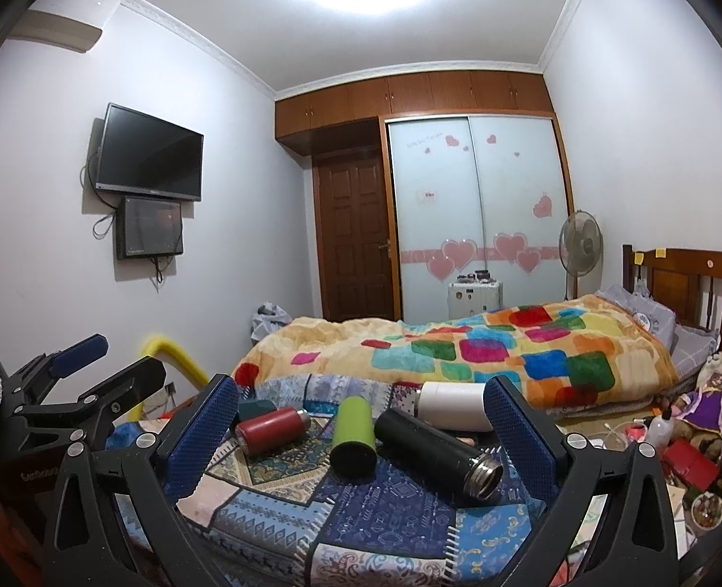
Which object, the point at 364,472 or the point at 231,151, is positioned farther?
the point at 231,151

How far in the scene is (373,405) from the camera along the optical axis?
2.303ft

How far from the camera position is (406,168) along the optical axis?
7.231 feet

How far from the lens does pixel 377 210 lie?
2880 millimetres

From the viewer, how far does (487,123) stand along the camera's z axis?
1.948m

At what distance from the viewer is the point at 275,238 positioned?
2.462 metres

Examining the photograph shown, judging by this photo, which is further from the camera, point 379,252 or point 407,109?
point 379,252

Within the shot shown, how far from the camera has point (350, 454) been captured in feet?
1.135

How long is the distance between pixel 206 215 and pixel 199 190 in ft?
0.699

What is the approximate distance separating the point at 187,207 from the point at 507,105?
250.4 centimetres

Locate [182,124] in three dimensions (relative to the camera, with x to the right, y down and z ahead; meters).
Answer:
(-1.072, -1.020, 1.309)

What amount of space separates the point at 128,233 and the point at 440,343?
138.0cm

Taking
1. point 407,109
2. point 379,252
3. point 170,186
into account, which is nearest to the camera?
point 170,186

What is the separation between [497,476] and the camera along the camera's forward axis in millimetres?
267

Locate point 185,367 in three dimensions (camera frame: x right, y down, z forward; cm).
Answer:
(-96.6, 40.6, 137.4)

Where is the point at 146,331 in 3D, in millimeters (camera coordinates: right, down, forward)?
(-1058, 185, 1160)

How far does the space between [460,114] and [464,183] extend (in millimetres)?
608

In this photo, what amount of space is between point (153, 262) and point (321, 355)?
1063mm

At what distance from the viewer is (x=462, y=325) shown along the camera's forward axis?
1178 millimetres

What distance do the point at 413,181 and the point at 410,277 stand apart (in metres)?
0.774

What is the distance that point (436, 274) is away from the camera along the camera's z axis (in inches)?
88.78

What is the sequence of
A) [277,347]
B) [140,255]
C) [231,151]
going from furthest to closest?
[231,151], [140,255], [277,347]

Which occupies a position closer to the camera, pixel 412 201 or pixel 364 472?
pixel 364 472
